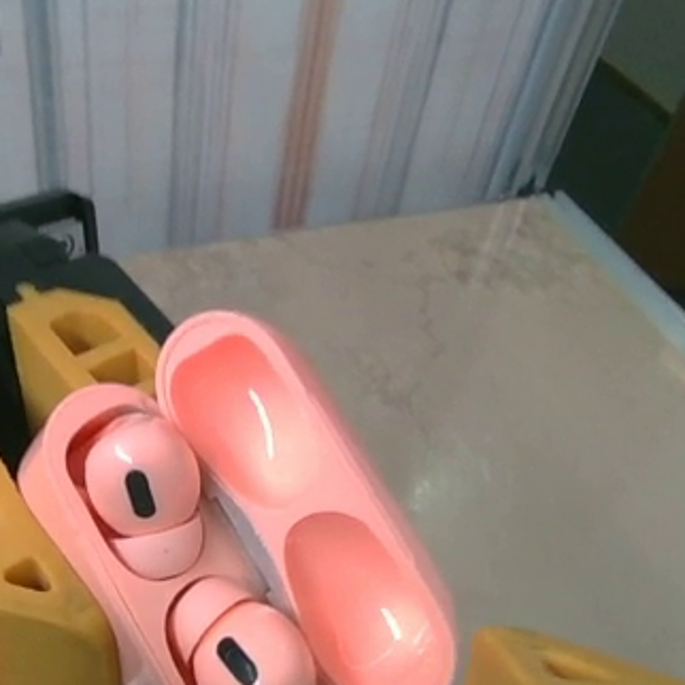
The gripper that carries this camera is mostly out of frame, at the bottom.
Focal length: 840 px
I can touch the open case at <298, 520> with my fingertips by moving 8 millimeters to the right, 4 millimeters up and 22 millimeters forward.
